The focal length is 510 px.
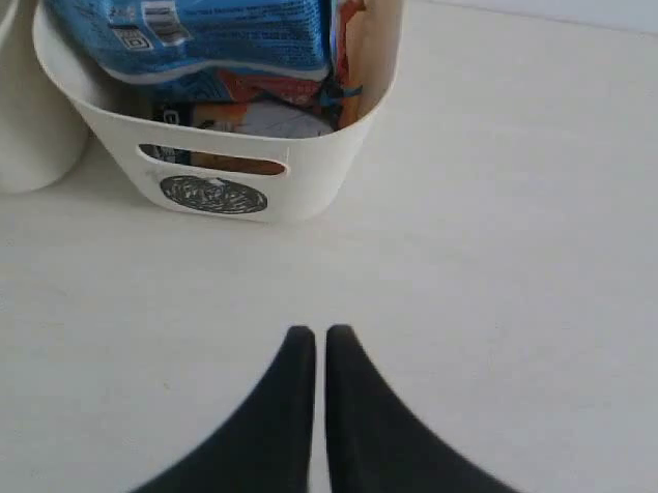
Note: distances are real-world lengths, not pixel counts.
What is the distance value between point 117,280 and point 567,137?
0.365 m

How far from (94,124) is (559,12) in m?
0.405

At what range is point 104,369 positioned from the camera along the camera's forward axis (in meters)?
0.332

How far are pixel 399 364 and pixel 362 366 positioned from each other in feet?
0.867

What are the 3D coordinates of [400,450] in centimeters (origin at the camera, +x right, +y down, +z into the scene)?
(1.0, 2.7, 7.1)

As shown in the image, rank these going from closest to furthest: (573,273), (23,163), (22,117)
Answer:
(22,117)
(23,163)
(573,273)

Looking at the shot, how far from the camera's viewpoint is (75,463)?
0.314 m

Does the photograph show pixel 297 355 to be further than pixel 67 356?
No

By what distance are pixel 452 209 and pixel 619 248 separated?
0.429ft

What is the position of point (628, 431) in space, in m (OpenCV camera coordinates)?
(0.201, 0.124, 0.353)

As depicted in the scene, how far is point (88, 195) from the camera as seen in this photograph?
0.364 meters

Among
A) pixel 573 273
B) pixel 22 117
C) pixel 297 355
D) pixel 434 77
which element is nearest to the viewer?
pixel 297 355

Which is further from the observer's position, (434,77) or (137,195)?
(434,77)

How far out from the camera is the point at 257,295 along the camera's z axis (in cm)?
35.6

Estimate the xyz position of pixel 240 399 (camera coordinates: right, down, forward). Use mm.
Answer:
(-57, 98, 335)

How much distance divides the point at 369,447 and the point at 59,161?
342 millimetres

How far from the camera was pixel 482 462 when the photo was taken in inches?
13.28

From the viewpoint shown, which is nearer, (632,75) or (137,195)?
(137,195)

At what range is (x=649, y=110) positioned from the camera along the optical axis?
1.437 feet

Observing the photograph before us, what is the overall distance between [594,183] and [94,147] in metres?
0.386

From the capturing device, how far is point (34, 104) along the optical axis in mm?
289

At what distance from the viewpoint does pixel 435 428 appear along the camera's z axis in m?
0.341

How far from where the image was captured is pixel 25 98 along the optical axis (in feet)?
0.915
